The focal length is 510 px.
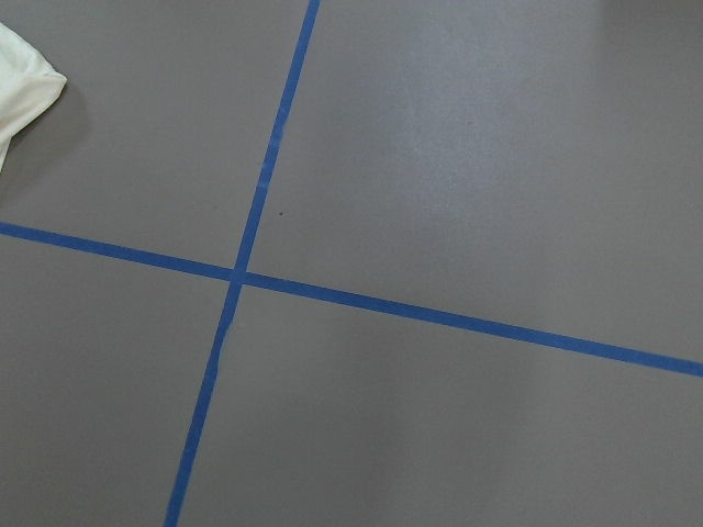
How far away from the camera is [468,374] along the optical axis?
1.228 ft

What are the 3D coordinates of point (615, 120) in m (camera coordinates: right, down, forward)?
(0.216, -0.117, 0.417)

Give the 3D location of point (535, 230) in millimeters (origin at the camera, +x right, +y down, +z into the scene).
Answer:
(143, -25, 398)

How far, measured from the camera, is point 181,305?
393 millimetres

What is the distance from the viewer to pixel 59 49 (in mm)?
452

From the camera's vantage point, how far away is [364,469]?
36.1 centimetres

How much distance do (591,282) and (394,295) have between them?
150mm

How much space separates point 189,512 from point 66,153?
305 millimetres

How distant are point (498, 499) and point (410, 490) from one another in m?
0.061

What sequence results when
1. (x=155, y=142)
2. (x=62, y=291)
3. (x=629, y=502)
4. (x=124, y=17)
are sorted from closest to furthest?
(x=629, y=502), (x=62, y=291), (x=155, y=142), (x=124, y=17)

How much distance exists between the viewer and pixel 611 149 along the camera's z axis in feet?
1.349

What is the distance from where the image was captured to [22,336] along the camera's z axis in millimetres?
392

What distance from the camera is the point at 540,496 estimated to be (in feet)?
1.162

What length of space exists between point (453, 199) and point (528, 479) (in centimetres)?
21.3

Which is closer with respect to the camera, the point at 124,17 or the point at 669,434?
the point at 669,434

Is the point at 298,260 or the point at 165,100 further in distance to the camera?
the point at 165,100

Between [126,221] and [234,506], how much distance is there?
235mm

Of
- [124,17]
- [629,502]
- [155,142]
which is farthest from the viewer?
[124,17]

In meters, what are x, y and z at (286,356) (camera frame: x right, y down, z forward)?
(-0.050, 0.071, 0.381)

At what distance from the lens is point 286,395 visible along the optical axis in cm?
37.4

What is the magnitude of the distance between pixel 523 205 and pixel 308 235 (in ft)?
0.565

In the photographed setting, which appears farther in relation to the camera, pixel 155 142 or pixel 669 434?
pixel 155 142

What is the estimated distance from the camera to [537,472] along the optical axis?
35.8 centimetres
